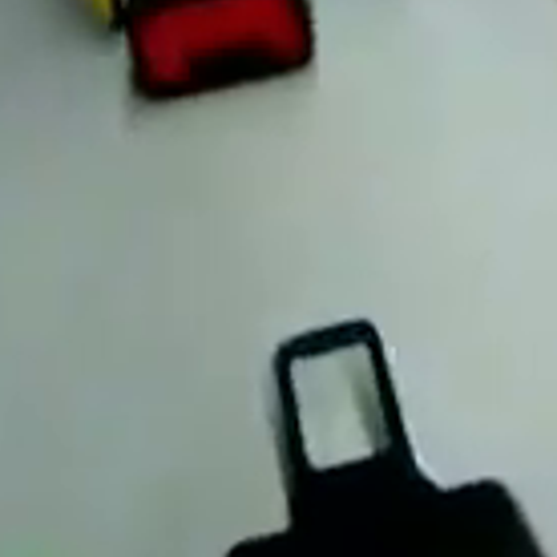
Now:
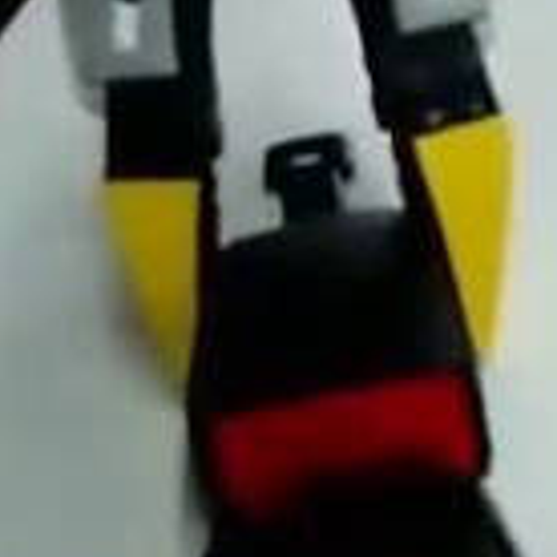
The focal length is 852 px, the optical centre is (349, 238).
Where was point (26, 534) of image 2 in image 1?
[37, 128]
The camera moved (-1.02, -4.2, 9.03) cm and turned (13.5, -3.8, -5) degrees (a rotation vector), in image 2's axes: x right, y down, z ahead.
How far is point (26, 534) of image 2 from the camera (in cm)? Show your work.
In image 1: (37, 128)
Lens distortion: too large to triangulate
Estimated depth ≈ 15.5 cm
